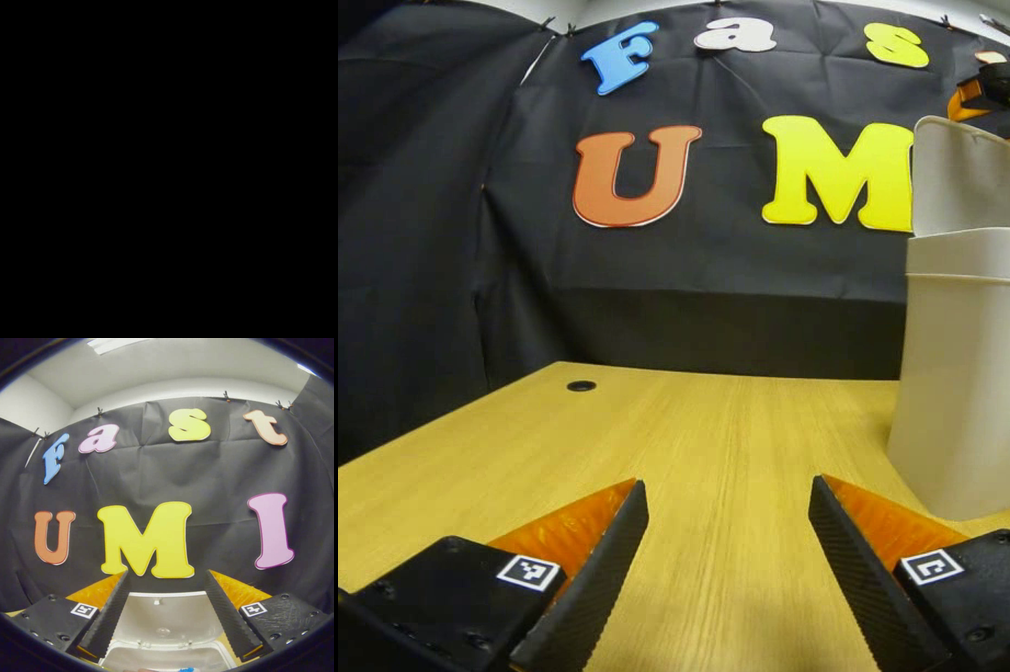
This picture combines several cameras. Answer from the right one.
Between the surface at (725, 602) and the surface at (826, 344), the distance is 56.7 cm.
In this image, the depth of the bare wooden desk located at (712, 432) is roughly 42.3 cm.
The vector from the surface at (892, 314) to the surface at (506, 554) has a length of 69.0 cm.
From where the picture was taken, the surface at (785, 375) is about 66.8 cm away.
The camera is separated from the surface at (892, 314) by 57.2 cm.
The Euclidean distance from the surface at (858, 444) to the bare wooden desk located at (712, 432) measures 18.5 cm.
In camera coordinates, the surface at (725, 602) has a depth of 15.9 cm.
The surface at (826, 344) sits 62.8 cm from the camera.
